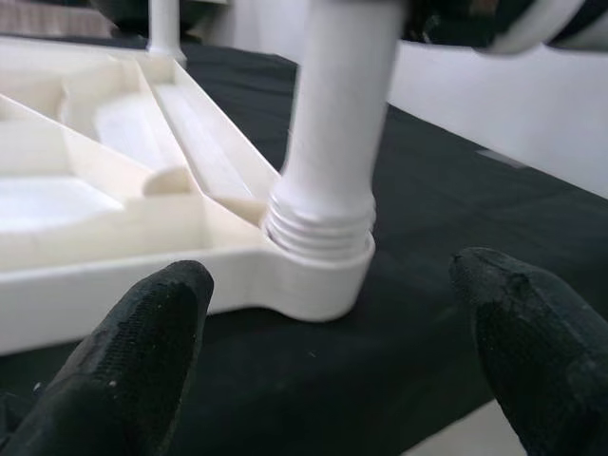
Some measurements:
| z offset the point at <188, 114> from the point at <247, 266> | 9.2 inches |
| closer to viewer the point at <492, 271> vs the point at <322, 21> | the point at <492, 271> |
| depth of the point at <254, 362> | 7.2 inches |
| range to the point at <340, 34> | 5.7 inches |
| line length the point at <247, 266> to the point at <319, 44> | 4.2 inches |
| distance from camera to the point at <319, 44> | 5.9 inches |
| distance the point at <322, 21> to the point at <254, 362> | 5.9 inches |
